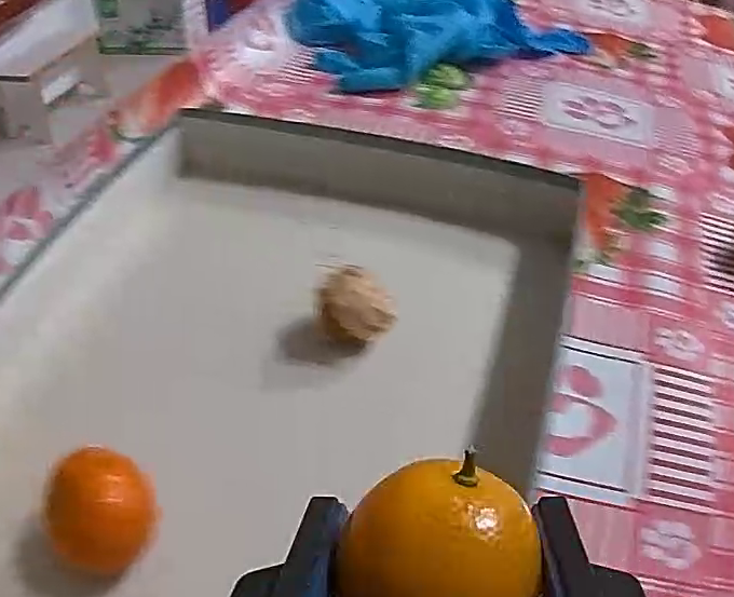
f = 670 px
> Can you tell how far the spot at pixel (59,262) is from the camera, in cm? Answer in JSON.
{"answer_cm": 27.0}
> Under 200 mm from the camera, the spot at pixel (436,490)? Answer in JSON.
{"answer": true}
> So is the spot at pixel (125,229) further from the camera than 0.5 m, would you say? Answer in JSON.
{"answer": false}
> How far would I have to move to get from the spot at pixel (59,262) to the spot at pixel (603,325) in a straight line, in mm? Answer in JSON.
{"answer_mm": 236}
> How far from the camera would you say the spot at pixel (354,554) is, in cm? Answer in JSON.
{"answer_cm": 9.7}
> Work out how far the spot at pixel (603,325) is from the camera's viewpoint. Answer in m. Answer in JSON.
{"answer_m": 0.269}
